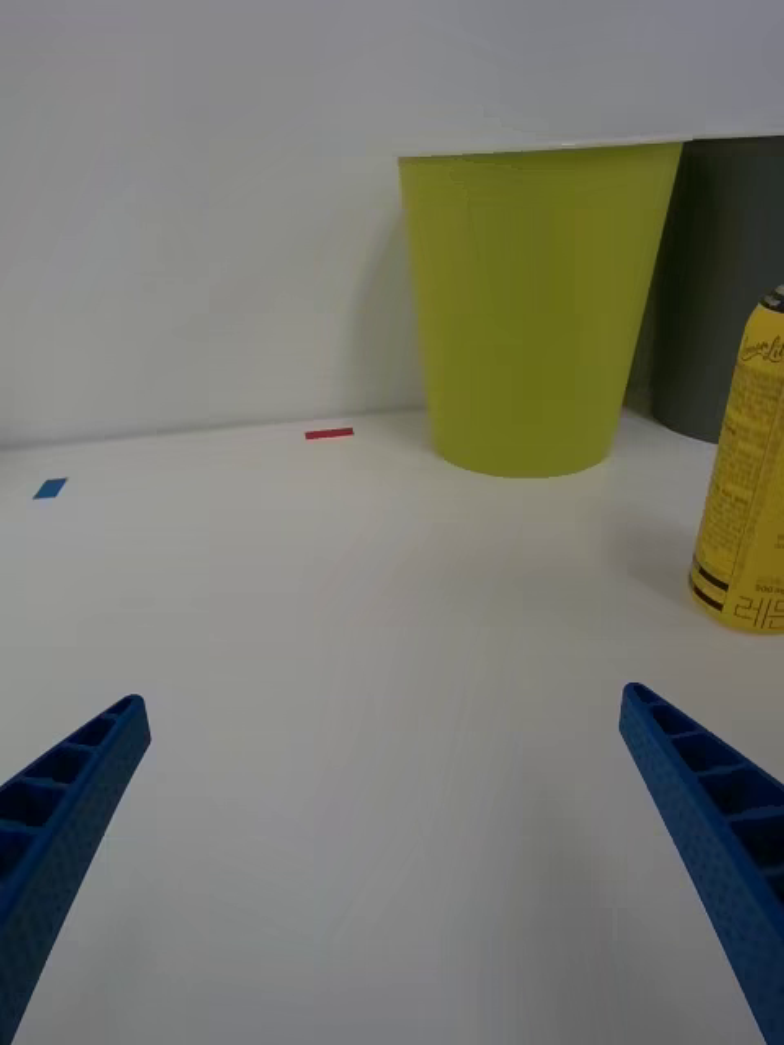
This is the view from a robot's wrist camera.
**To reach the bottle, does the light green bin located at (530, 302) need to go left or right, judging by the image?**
Right.

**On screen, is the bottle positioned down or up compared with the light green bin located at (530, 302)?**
Down.

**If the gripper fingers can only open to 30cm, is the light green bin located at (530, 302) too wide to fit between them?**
No.

